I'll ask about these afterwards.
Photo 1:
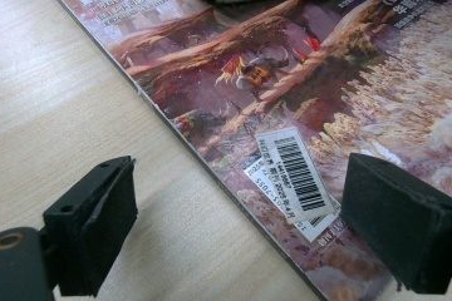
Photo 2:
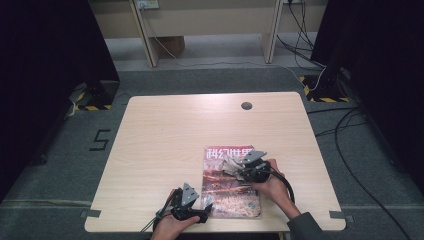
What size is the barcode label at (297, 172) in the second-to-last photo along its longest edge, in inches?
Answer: ~1.5 inches
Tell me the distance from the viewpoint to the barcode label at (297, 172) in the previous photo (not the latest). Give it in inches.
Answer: ~4.3 inches
